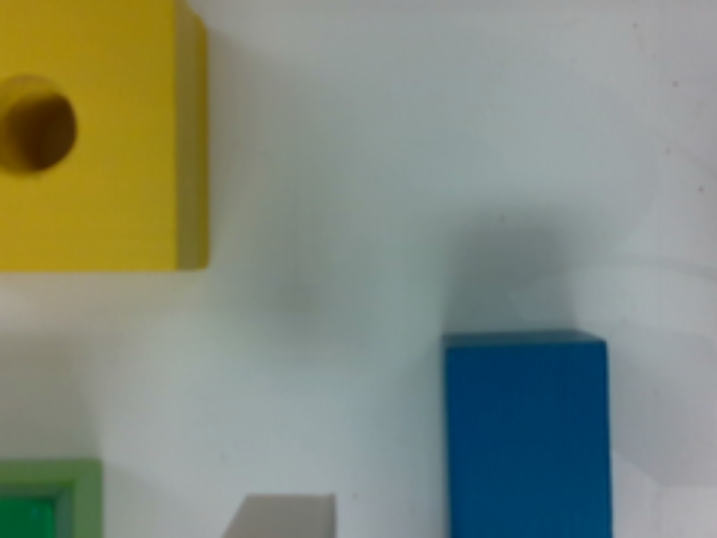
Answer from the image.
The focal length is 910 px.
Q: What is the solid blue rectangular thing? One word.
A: Block
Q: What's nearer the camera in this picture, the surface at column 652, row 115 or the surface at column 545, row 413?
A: the surface at column 545, row 413
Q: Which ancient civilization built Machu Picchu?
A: The Inca
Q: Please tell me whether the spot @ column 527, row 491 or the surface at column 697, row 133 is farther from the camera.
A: the surface at column 697, row 133
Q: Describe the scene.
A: A yellow block with a round hole sits at the upper left of a whitish surface, and a blue block is at the lower right. Part of a green object with a recessed center shows at the lower left, and a small grey shape pokes in at the bottom edge. Soft shadows and a few dark specks are visible on the surface.
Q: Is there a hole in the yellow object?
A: Yes, the yellow object has a round hole in it.
